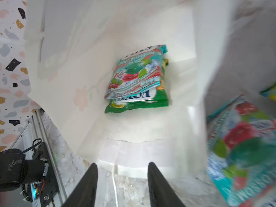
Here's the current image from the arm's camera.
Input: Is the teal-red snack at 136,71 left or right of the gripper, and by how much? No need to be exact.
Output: Right by 4 centimeters
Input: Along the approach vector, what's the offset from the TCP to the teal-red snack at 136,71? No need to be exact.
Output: 21 centimeters
